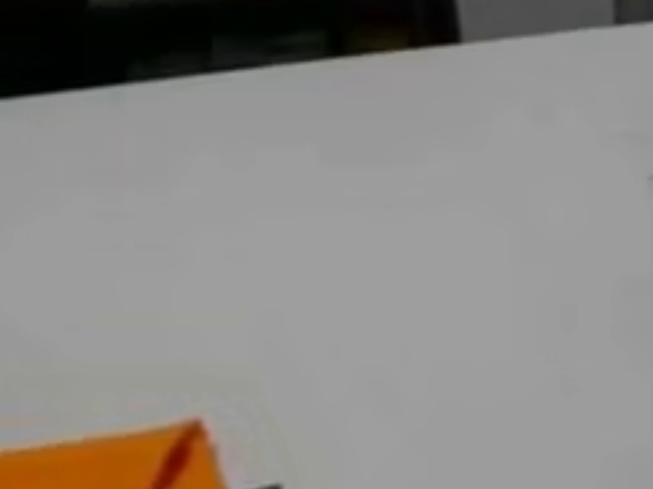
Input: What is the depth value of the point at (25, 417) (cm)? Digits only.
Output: 43.3
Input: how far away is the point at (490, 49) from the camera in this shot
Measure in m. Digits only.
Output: 0.624
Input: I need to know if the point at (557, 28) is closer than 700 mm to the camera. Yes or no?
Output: no
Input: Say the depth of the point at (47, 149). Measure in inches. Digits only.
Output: 25.9
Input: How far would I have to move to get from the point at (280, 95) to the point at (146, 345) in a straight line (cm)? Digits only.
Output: 25.1
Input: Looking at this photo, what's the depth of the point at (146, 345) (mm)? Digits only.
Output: 453
